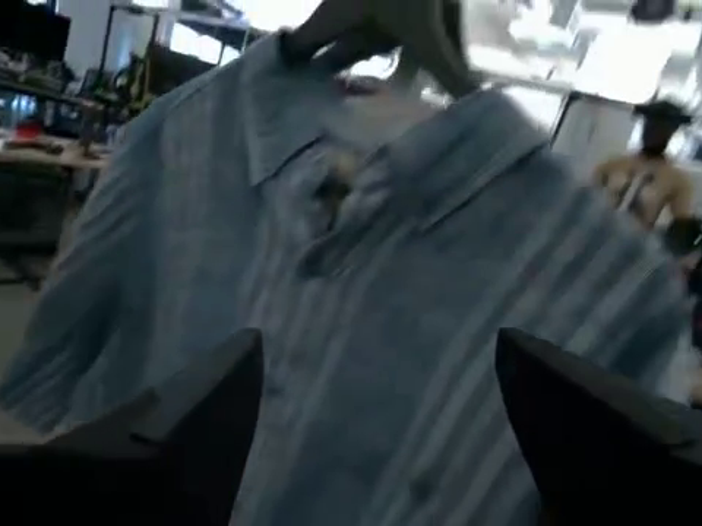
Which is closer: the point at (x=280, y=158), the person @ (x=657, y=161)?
The point at (x=280, y=158) is the nearer one.
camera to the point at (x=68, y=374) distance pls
It's 18 inches away.
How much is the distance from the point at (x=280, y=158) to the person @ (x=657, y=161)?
99 inches
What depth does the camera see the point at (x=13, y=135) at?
Roughly 90 inches from the viewpoint.
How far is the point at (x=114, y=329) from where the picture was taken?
Estimated at 18 inches.
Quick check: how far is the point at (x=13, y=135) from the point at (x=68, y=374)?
Roughly 95 inches.
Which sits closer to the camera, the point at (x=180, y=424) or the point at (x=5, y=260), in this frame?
Should be the point at (x=180, y=424).
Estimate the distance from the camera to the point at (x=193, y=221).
15 inches or so.
